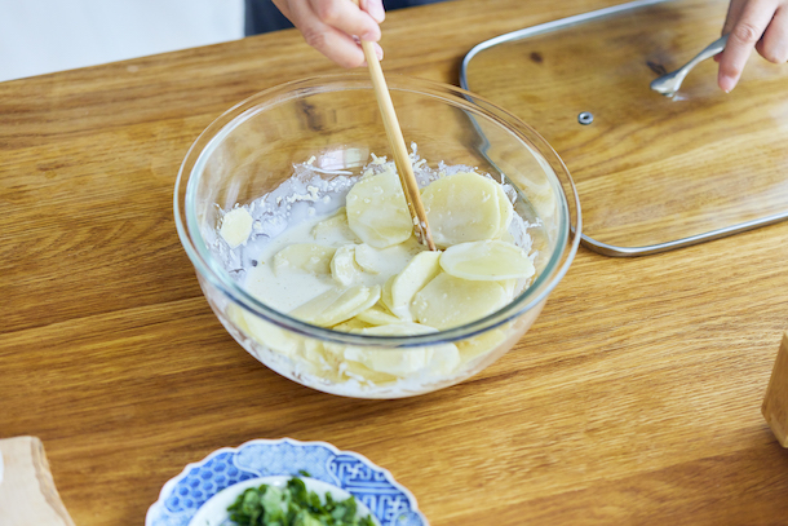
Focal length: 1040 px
[request] Compute the depth of the point at column 145, row 168 in camera coordinates.
[reply] The point at column 145, row 168 has a depth from the camera of 75.1 cm.
[request] Range to the potato slice in cream at column 487, row 261?
[reply] The potato slice in cream at column 487, row 261 is at a depth of 63.7 cm.
[request] How far does the point at column 142, row 286 lie from the point of view of this shot?
[reply] The camera depth at the point at column 142, row 286 is 68.3 cm.
[request] distance from camera to the point at column 103, row 336?
[reply] The point at column 103, row 336 appears at a camera distance of 65.6 cm.
[request] Less than 150 cm from the camera: is that where the point at column 417, row 437 is?
[reply] yes
[request] How far would I have to move to get from the potato slice in cream at column 487, row 261 to the point at column 417, row 437 in a straight line?
[reply] The direct distance between the potato slice in cream at column 487, row 261 and the point at column 417, row 437 works out to 11.5 cm.
